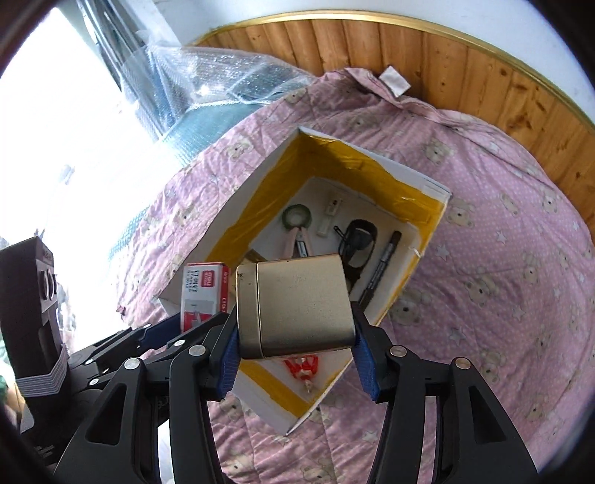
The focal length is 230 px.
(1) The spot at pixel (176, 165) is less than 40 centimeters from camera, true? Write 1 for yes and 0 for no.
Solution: 0
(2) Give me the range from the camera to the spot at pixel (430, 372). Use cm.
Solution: 6.5
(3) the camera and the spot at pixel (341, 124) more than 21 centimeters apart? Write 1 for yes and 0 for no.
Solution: 1
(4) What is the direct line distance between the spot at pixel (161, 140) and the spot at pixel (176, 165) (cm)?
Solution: 24.0
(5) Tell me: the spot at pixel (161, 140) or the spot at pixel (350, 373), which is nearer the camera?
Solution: spot at pixel (350, 373)
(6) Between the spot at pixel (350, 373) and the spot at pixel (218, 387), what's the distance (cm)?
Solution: 26.4
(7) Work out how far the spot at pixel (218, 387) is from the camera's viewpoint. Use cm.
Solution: 6.4
